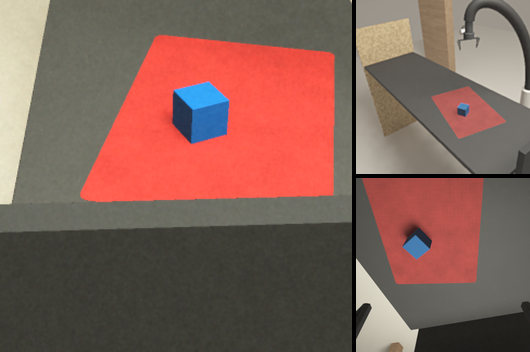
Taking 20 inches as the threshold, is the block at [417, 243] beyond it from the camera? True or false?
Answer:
false
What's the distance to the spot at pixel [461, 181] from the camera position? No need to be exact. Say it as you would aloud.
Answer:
fourteen inches
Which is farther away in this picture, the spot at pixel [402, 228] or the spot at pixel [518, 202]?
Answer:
the spot at pixel [402, 228]
